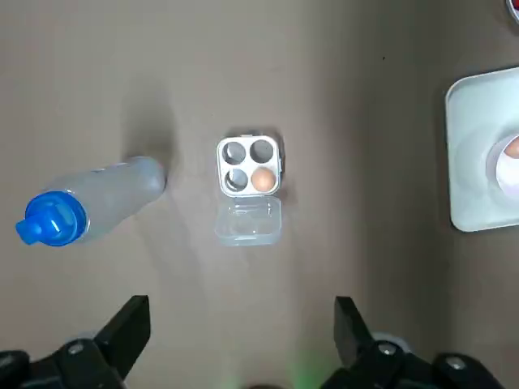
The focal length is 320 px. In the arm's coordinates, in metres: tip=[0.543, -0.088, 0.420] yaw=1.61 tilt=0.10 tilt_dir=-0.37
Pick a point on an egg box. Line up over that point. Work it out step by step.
Egg box: pixel (249, 168)
Going straight down, the gripper lands at: (269, 179)
Gap right in the picture ≈ -0.034 m
Gap up in the picture ≈ 0.017 m
Picture right, in the arm's axes = (cos(yaw), sin(yaw)) = (cos(1.61), sin(1.61)) = (-0.039, 0.999)
Picture up, in the arm's axes = (-sin(yaw), cos(yaw)) = (-0.999, -0.039)
Move = gap right × picture right + gap up × picture up = -0.034 × (-0.039, 0.999) + 0.017 × (-0.999, -0.039) = (-0.016, -0.035) m
Goal = tip + move = (0.543, -0.088) + (-0.016, -0.035) = (0.527, -0.123) m
Distance to move = √((-0.016)² + (-0.035)²) = 0.038 m
Lined up already (within 0.02 m)? 0.038 ≥ 0.02, so no
